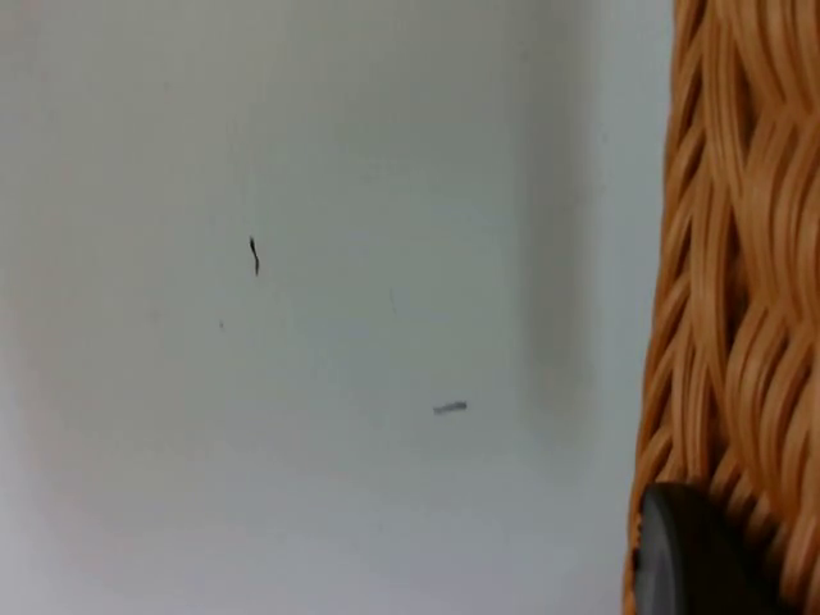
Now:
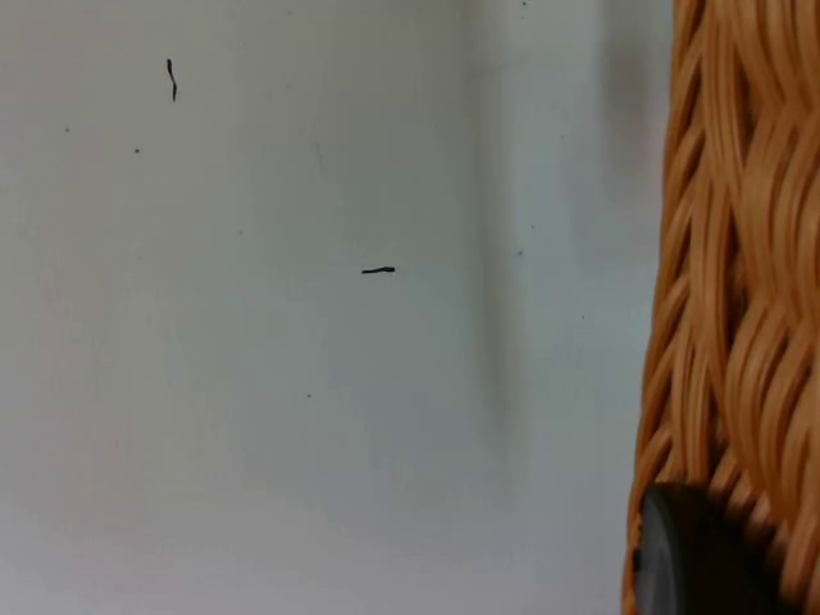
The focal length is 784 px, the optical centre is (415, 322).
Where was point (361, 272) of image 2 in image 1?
[434, 409]
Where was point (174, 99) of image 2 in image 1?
[257, 273]
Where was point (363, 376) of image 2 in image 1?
[435, 507]
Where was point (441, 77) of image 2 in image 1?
[515, 215]
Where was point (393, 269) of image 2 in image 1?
[466, 404]
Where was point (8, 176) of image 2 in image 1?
[104, 364]
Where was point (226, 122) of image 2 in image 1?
[305, 288]
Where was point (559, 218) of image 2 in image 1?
[632, 336]
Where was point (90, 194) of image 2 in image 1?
[180, 371]
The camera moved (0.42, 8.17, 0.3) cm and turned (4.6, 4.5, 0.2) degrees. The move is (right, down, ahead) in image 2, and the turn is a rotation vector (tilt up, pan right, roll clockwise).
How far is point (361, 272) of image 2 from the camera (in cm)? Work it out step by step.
Same point in image 1: (434, 409)
Lens distortion: small
With the camera's turn undone = (434, 409) rotated by (-4.6, -4.5, -0.2) degrees = (373, 474)
Parallax in y = 474 − 272 = 202 px
Pixels from centre = 474 − 322 = 152 px
Depth = (focal length × move down − pixels from centre × move ahead) / parallax = (784 × 8.17 − 152 × 0.3) / 202 = (6405.28 − 45.6) / 202 = 6359.68 / 202 = 31.5 cm
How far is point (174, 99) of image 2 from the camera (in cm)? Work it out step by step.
Same point in image 1: (257, 273)
Lens distortion: small
With the camera's turn undone = (257, 273) rotated by (-4.6, -4.5, -0.2) degrees = (192, 336)
Parallax in y = 336 − 99 = 237 px
Pixels from centre = 336 − 322 = 14 px
Depth = (focal length × move down − pixels from centre × move ahead) / parallax = (784 × 8.17 − 14 × 0.3) / 237 = (6405.28 − 4.2) / 237 = 6401.08 / 237 = 27.0 cm
